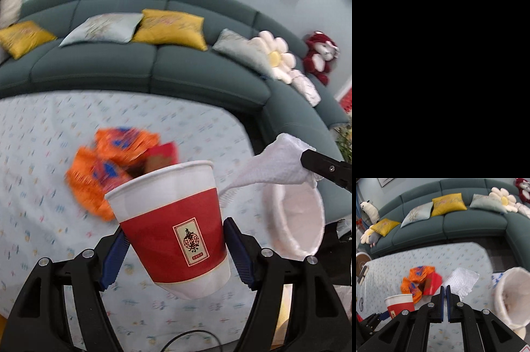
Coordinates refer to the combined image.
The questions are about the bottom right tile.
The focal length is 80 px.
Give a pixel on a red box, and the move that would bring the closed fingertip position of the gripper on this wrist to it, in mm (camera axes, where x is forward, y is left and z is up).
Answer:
[434, 283], offset (187, 39, -32)

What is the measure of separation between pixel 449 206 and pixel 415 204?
25.66 inches

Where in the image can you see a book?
(363, 274)

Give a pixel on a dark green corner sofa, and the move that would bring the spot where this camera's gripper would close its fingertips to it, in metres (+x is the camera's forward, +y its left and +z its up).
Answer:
(458, 222), offset (0.599, -0.142, 0.463)

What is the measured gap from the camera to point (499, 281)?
251 mm

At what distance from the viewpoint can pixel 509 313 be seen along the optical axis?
307mm

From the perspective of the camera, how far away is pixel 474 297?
0.276 metres

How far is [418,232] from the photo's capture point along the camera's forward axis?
2.742 feet

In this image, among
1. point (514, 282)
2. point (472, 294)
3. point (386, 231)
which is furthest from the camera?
point (386, 231)

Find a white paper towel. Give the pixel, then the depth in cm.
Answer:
(462, 281), 13.4 cm

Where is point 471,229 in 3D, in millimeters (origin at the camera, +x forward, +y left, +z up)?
(731, -277, 355)

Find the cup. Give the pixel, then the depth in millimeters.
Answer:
(400, 305), 150 millimeters

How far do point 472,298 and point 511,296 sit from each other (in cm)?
29.8

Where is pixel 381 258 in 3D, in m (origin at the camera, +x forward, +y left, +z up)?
(0.608, 0.559, 0.066)

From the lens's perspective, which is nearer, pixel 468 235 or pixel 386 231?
pixel 468 235

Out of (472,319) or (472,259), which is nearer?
(472,319)

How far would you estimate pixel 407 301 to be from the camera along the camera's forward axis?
166mm

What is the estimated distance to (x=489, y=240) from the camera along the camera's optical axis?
0.983 m

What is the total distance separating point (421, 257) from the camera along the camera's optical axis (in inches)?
18.37

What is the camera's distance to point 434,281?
0.317 meters

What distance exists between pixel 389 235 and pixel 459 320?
1.315 m

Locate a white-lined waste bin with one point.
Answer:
(516, 295)

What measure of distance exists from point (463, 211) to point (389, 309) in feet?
3.283
